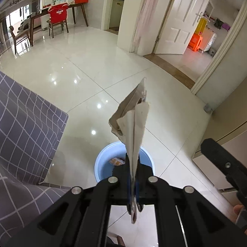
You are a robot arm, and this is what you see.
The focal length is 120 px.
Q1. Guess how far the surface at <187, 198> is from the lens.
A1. The range from the camera to the surface at <187, 198> is 5.1 cm.

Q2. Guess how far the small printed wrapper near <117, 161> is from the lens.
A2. The range from the camera to the small printed wrapper near <117, 161> is 58.7 cm.

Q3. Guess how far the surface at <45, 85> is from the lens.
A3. The range from the camera to the surface at <45, 85> is 91.7 cm.

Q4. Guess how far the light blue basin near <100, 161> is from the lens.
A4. The range from the camera to the light blue basin near <100, 161> is 45.5 cm.

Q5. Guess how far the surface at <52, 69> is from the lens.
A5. The range from the camera to the surface at <52, 69> is 104.9 cm.

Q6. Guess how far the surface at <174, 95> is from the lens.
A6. The range from the camera to the surface at <174, 95> is 106.0 cm.

